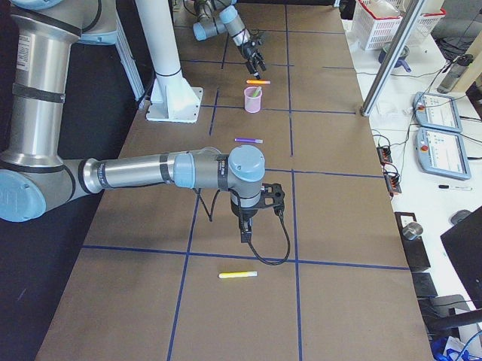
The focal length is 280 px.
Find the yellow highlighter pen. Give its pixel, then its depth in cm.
(230, 274), 97.2 cm
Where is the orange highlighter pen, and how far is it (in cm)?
(249, 81), 160.4 cm
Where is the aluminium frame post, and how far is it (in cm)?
(410, 11), 103.3 cm
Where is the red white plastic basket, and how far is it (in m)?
(378, 24), 1.816 m
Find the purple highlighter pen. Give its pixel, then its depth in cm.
(256, 141), 133.5 cm
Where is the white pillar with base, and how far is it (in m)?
(173, 99), 1.383 m
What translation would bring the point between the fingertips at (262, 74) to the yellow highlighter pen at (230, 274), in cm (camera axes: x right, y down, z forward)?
-14.2, 83.4, -37.4
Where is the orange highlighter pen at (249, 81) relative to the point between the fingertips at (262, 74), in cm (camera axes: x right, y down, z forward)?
-5.4, -5.5, 25.9
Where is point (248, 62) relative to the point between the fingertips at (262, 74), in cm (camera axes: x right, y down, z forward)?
-6.8, -2.0, -9.3
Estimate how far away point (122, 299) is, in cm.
93.4
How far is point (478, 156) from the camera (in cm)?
141.7
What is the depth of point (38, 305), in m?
0.978
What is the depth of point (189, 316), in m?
0.906
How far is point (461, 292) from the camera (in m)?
1.041
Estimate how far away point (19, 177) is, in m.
0.552
